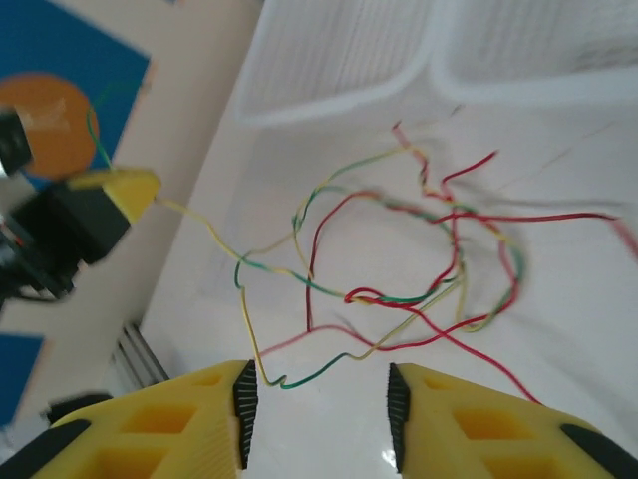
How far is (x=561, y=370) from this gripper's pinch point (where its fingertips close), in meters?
0.215

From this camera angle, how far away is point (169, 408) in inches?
2.85

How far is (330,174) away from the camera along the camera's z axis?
1.484ft

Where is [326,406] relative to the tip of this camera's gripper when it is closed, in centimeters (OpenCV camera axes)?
(0.7, 12.2, 27.0)

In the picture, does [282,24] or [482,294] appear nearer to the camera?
[482,294]

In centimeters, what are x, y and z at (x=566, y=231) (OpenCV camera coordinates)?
(16.7, -0.6, 26.0)

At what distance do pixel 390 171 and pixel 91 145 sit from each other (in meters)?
0.551

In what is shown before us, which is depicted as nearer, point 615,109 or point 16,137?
point 615,109

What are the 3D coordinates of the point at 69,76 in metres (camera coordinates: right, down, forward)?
(-0.404, -0.266, 0.632)

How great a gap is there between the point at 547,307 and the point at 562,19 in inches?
8.32

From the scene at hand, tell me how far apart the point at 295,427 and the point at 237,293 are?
0.649ft

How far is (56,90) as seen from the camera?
2.053 feet

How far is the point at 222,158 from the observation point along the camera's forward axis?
670 millimetres

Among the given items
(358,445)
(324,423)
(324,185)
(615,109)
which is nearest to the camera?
(615,109)

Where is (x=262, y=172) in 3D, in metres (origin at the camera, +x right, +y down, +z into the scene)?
(-0.078, -0.096, 0.561)

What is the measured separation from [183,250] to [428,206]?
474 mm

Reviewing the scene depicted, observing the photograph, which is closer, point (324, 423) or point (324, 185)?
point (324, 423)

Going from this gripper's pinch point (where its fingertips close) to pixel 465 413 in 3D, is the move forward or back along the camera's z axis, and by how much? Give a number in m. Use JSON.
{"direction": "back", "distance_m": 0.023}

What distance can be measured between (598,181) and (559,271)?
64 mm

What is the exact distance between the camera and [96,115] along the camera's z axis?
66.7cm

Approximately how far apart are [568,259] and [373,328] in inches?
6.45

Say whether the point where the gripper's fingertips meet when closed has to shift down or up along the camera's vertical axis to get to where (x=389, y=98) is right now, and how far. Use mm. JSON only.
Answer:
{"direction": "up", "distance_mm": 132}

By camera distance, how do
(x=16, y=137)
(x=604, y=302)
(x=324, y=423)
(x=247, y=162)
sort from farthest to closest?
1. (x=247, y=162)
2. (x=324, y=423)
3. (x=16, y=137)
4. (x=604, y=302)

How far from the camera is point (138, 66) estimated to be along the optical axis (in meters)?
0.691

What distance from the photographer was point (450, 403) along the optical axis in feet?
0.232

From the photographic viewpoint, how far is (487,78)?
256mm

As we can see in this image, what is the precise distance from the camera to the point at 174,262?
69.4 cm
